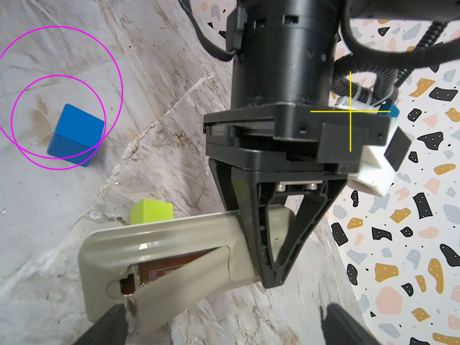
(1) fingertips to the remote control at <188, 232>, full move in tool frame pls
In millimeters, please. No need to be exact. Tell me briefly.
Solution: Should be 20 millimeters left, 9 millimeters up and 41 millimeters forward.
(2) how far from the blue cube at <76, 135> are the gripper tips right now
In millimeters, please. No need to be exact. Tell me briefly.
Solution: roughly 165 millimeters
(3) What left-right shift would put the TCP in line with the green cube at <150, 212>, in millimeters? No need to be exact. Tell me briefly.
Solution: Roughly 64 millimeters left for the green cube at <150, 212>.
